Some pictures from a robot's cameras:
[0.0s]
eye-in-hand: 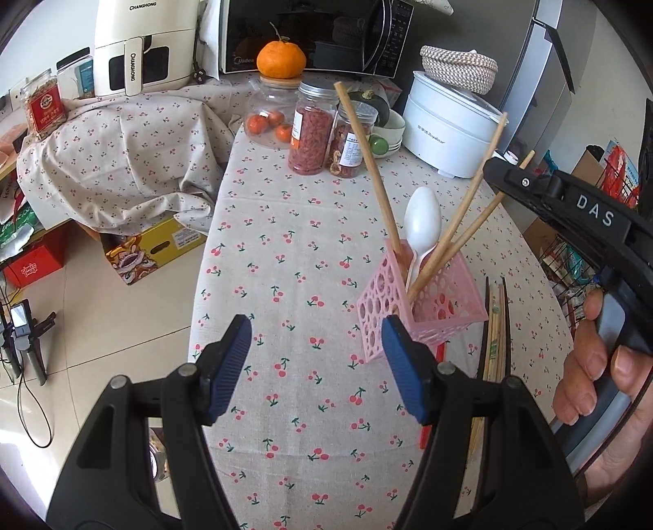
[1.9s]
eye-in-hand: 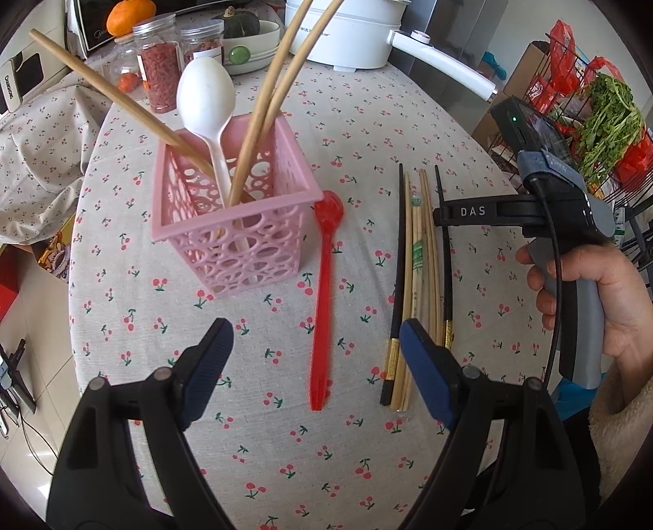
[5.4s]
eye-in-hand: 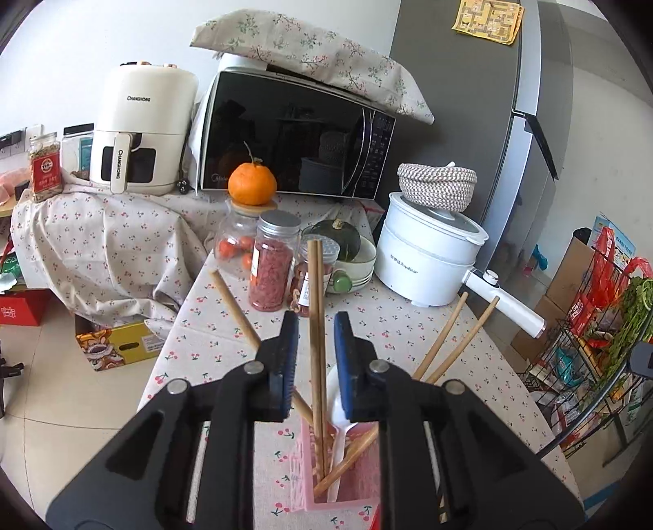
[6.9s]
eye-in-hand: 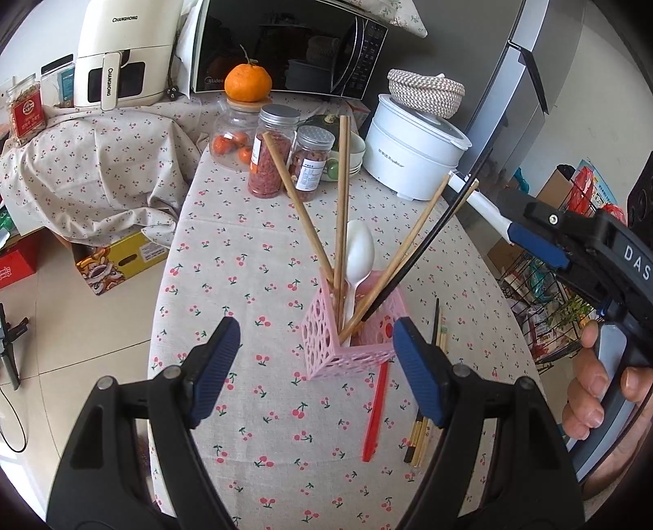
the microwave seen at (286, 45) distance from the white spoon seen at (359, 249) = 48 centimetres
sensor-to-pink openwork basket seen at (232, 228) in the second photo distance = 11 centimetres
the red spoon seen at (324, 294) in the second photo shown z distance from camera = 19 centimetres
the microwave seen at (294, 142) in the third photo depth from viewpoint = 49 centimetres
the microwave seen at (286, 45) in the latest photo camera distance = 38 centimetres
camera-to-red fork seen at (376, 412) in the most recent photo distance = 23 centimetres
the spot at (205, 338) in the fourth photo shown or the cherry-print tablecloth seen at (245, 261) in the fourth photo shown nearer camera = The spot at (205, 338) in the fourth photo shown
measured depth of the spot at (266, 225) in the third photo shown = 31 centimetres
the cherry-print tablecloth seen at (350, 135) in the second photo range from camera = 28 centimetres
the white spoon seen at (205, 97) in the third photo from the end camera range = 11 centimetres
